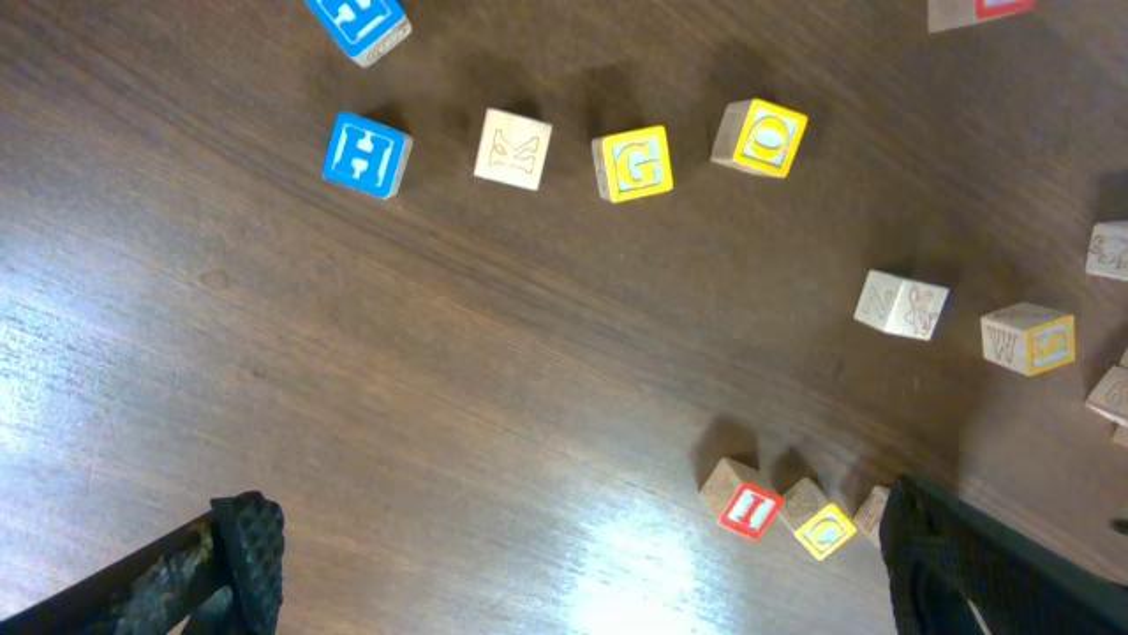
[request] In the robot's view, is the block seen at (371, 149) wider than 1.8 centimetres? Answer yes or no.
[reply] yes
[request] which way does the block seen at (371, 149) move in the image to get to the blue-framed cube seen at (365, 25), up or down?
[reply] up
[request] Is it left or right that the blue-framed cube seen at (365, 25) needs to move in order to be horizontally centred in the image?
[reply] right
